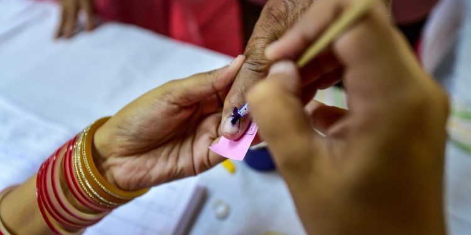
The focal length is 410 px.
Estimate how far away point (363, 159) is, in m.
0.19
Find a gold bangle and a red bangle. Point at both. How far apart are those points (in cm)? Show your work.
Gold bangle: pixel (95, 170), depth: about 32.1 cm
Red bangle: pixel (64, 200), depth: about 31.4 cm
Offset in the image plane: about 3.1 cm
Depth offset = 32.1 - 31.4 = 0.7 cm
Straight-line distance = sqrt(offset in the image plane^2 + depth offset^2) = sqrt(3.1^2 + 0.7^2) = 3.2 cm
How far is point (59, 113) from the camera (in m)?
0.47
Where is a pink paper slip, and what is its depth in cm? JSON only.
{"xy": [236, 145], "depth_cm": 29.7}
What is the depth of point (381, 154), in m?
0.19
